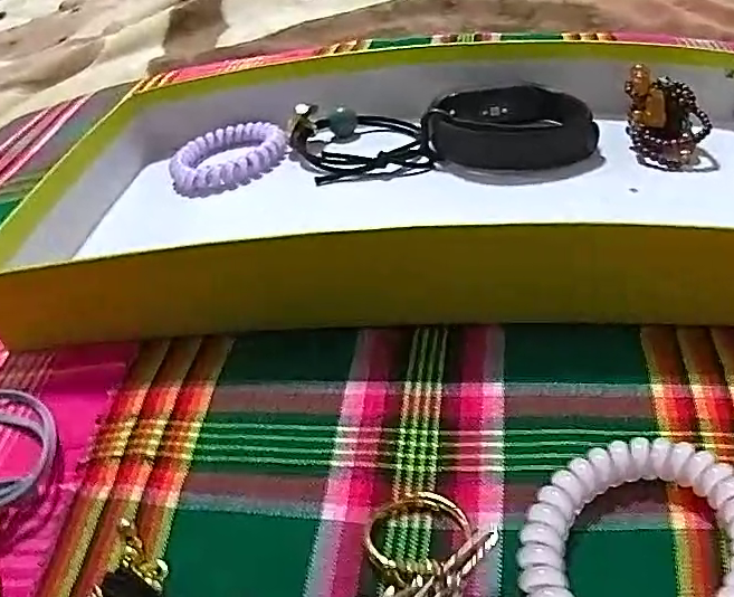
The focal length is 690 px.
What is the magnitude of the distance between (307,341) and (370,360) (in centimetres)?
2.1

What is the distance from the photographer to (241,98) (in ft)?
1.006

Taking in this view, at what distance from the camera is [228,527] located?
0.146 meters

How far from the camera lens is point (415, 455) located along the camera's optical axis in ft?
0.507

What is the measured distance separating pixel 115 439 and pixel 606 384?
12.9 centimetres

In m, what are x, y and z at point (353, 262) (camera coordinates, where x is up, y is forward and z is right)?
(0.009, 0.177, -0.003)

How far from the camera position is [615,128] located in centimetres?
27.0

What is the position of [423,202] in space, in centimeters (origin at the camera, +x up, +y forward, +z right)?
(3.4, 23.8, 1.9)

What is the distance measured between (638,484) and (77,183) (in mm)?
238

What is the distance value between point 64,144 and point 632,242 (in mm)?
332

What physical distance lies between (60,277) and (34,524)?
0.239 ft

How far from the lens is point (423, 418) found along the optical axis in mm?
163

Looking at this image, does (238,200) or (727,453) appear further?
(238,200)

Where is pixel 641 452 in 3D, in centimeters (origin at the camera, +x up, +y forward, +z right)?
(-3.1, 13.7, 5.9)

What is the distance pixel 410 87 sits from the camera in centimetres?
29.3

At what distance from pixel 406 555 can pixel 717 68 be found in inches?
9.86

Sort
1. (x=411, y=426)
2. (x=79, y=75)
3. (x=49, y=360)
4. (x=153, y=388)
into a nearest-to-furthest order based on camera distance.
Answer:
(x=411, y=426)
(x=153, y=388)
(x=49, y=360)
(x=79, y=75)

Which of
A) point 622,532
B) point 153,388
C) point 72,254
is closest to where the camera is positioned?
point 622,532

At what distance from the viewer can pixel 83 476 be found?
6.51 inches

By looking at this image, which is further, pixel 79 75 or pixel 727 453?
pixel 79 75

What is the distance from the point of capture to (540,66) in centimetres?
27.9

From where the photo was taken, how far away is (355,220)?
0.773 feet
